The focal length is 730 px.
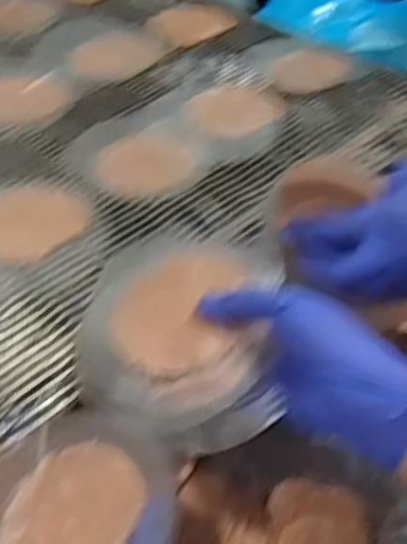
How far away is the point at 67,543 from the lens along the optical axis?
1.283 ft

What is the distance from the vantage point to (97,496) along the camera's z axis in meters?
0.402

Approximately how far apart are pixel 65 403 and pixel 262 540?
0.222 metres

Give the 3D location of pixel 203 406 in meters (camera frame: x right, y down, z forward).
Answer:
(0.000, 0.075, 0.409)

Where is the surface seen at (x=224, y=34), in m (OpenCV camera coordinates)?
(0.023, -0.250, 0.775)

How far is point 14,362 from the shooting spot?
45.8 cm

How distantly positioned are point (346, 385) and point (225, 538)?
244mm

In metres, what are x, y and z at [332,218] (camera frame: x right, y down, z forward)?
(0.081, -0.034, 0.460)

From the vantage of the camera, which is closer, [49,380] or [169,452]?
[169,452]

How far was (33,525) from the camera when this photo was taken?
1.324 ft

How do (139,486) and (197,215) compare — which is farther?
(197,215)

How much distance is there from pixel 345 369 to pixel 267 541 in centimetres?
24.0

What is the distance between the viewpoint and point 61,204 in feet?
1.824

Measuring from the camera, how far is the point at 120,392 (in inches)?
16.82

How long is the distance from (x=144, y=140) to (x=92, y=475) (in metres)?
0.320

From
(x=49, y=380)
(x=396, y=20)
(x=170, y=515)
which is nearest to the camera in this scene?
(x=170, y=515)

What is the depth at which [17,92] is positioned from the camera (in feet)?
2.261

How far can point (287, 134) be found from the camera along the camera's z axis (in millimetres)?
637

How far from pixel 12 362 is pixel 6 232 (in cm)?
11.7

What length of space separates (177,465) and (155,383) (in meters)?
0.049

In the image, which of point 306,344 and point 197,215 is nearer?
point 306,344

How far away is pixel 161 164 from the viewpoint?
63.9 cm

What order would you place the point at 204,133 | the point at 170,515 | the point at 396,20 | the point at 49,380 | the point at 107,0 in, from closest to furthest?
the point at 170,515
the point at 49,380
the point at 204,133
the point at 107,0
the point at 396,20
